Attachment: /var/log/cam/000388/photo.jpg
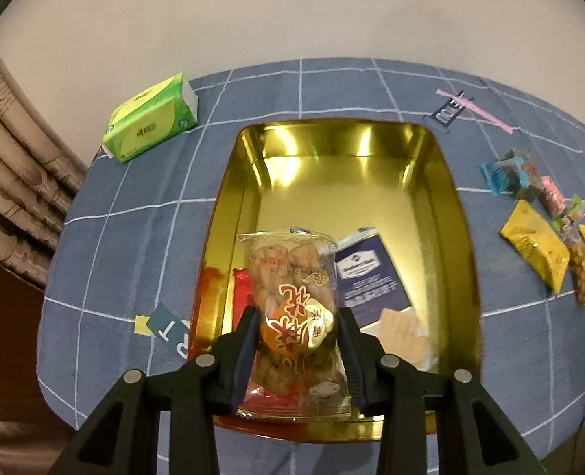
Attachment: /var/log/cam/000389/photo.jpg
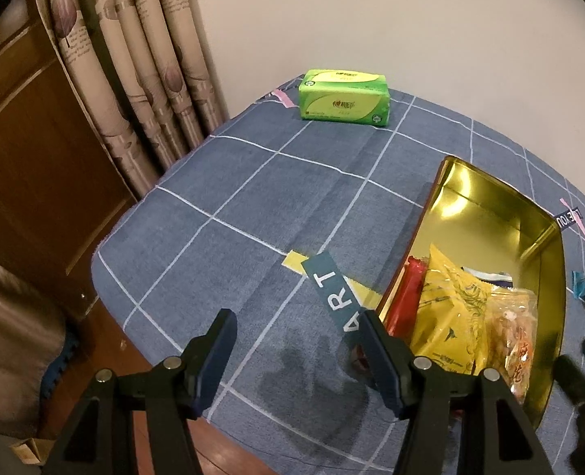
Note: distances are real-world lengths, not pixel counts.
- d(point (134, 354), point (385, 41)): 111.0 cm
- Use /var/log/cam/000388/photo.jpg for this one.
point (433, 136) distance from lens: 17.9 cm
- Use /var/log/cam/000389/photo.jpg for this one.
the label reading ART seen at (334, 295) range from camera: 20.3 cm
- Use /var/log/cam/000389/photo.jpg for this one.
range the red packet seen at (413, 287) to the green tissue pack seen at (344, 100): 28.5 cm
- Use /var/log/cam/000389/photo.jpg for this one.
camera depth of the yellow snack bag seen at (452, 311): 12.6 cm
